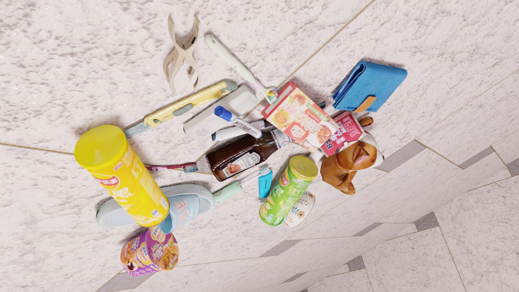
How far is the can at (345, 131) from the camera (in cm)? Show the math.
Edge pixels: (320, 148), (359, 124)
True size across the view ≈ 9.7 cm
Size in pixels = √((359 - 320)² + (148 - 124)²) = 46 px
Focal length ≈ 370 px
Distance from the camera = focal length · true size / size in pixels = 370 · 9.7 / 46 = 78.0 cm
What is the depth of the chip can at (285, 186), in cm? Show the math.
Edge pixels: (309, 159), (263, 221)
True size across the view ≈ 19.3 cm
Size in pixels = √((309 - 263)² + (221 - 159)²) = 77 px
Distance from the camera = focal length · true size / size in pixels = 370 · 19.3 / 77 = 92.7 cm
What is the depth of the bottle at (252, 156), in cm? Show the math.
Edge pixels: (210, 169), (284, 133)
True size across the view ≈ 16.1 cm
Size in pixels = √((284 - 210)² + (169 - 133)²) = 82 px
Distance from the camera = focal length · true size / size in pixels = 370 · 16.1 / 82 = 72.6 cm
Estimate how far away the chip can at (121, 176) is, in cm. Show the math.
Edge pixels: (85, 132), (166, 216)
True size across the view ≈ 18.6 cm
Size in pixels = √((166 - 85)² + (216 - 132)²) = 117 px
Distance from the camera = focal length · true size / size in pixels = 370 · 18.6 / 117 = 58.8 cm
